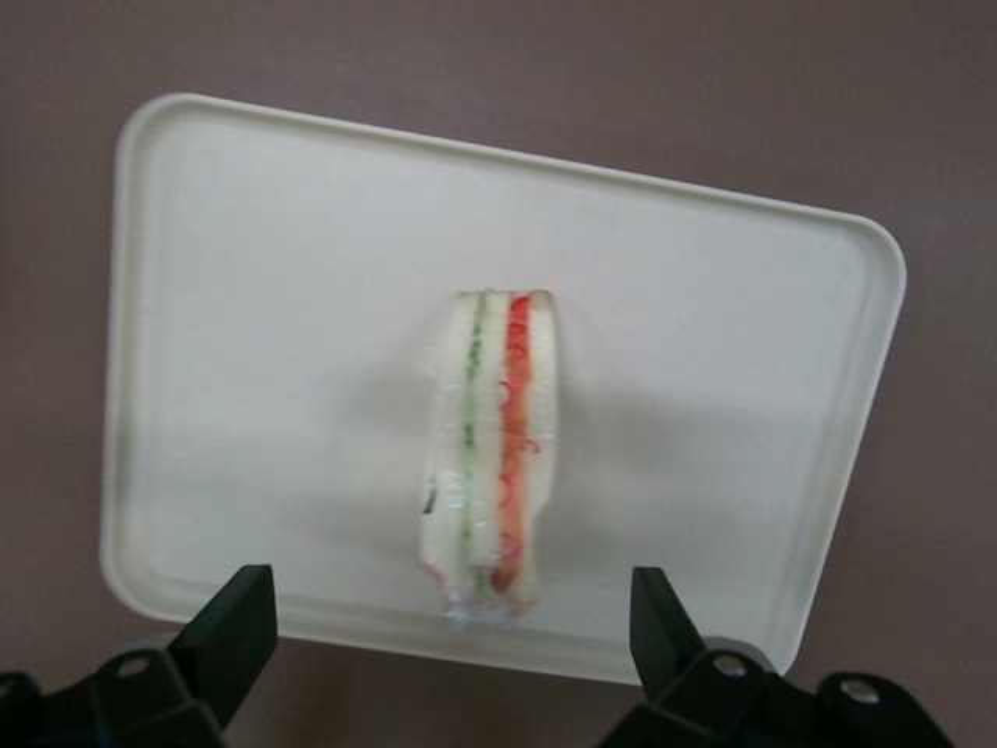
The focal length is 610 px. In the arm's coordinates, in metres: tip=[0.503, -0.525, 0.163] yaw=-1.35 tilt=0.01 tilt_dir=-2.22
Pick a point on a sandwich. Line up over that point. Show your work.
Sandwich: pixel (491, 452)
Where the gripper would land: (470, 471)
Gap right in the image ≈ 0.009 m
Gap up in the image ≈ 0.007 m
Image right, in the arm's axes = (cos(yaw), sin(yaw)) = (cos(-1.35), sin(-1.35)) = (0.219, -0.976)
Image up, in the arm's axes = (-sin(yaw), cos(yaw)) = (0.976, 0.219)
Move = gap right · image right + gap up · image up = 0.009 · (0.219, -0.976) + 0.007 · (0.976, 0.219) = (0.009, -0.007) m
Goal = tip + move = (0.503, -0.525) + (0.009, -0.007) = (0.512, -0.532) m
Length of the move = √(0.009² + (-0.007)²) = 0.011 m
Lined up to begin with (within 0.02 m)? 0.011 < 0.02, so yes
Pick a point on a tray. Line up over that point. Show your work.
Tray: pixel (251, 281)
Where the gripper would land: (470, 471)
Gap right in the image ≈ -0.109 m
Gap up in the image ≈ 0.079 m
Image right, in the arm's axes = (cos(yaw), sin(yaw)) = (cos(-1.35), sin(-1.35)) = (0.219, -0.976)
Image up, in the arm's axes = (-sin(yaw), cos(yaw)) = (0.976, 0.219)
Move = gap right · image right + gap up · image up = -0.109 · (0.219, -0.976) + 0.079 · (0.976, 0.219) = (0.053, 0.124) m
Goal = tip + move = (0.503, -0.525) + (0.053, 0.124) = (0.556, -0.401) m
Length of the move = √(0.053² + 0.124²) = 0.135 m
Lined up to begin with (within 0.02 m)? 0.135 ≥ 0.02, so no
